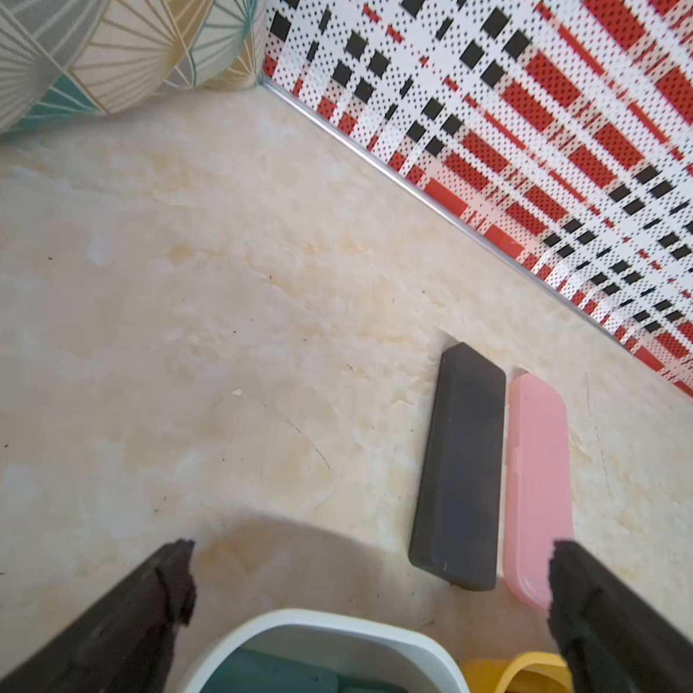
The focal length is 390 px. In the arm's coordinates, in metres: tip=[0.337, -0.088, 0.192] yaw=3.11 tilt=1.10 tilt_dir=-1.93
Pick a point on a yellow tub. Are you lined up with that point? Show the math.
Yellow tub: pixel (483, 672)
Spot straight below the gripper: (204, 579)
Error right in the image ≈ 0.168 m
Error up in the image ≈ -0.048 m
Image right, in the arm's axes = (cos(yaw), sin(yaw)) = (cos(3.11), sin(3.11)) = (-1.000, 0.032)
Image up, in the arm's axes = (-sin(yaw), cos(yaw)) = (-0.032, -1.000)
Move = error right * image right + error up * image up = 0.168 * (-1.000, 0.032) + (-0.048) * (-0.032, -1.000) = (-0.166, 0.053) m
Target = tip + move = (0.337, -0.088) + (-0.166, 0.053) = (0.171, -0.035) m
Length of the move = sqrt((-0.166)^2 + 0.053^2) = 0.174 m
Lined up (within 0.02 m)? 0.174 >= 0.02, so no
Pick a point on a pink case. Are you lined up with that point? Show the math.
Pink case: pixel (536, 503)
Spot straight below the gripper: (204, 579)
Error right in the image ≈ 0.286 m
Error up in the image ≈ 0.059 m
Image right, in the arm's axes = (cos(yaw), sin(yaw)) = (cos(3.11), sin(3.11)) = (-1.000, 0.032)
Image up, in the arm's axes = (-sin(yaw), cos(yaw)) = (-0.032, -1.000)
Move = error right * image right + error up * image up = 0.286 * (-1.000, 0.032) + 0.059 * (-0.032, -1.000) = (-0.288, -0.050) m
Target = tip + move = (0.337, -0.088) + (-0.288, -0.050) = (0.049, -0.138) m
Length of the move = sqrt((-0.288)^2 + (-0.050)^2) = 0.292 m
Lined up (within 0.02 m)? 0.292 >= 0.02, so no
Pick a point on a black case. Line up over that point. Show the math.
Black case: pixel (451, 550)
Spot straight below the gripper: (204, 579)
Error right in the image ≈ 0.167 m
Error up in the image ≈ 0.018 m
Image right, in the arm's axes = (cos(yaw), sin(yaw)) = (cos(3.11), sin(3.11)) = (-1.000, 0.032)
Image up, in the arm's axes = (-sin(yaw), cos(yaw)) = (-0.032, -1.000)
Move = error right * image right + error up * image up = 0.167 * (-1.000, 0.032) + 0.018 * (-0.032, -1.000) = (-0.168, -0.013) m
Target = tip + move = (0.337, -0.088) + (-0.168, -0.013) = (0.169, -0.101) m
Length of the move = sqrt((-0.168)^2 + (-0.013)^2) = 0.169 m
Lined up to begin with (within 0.02 m)? 0.169 >= 0.02, so no
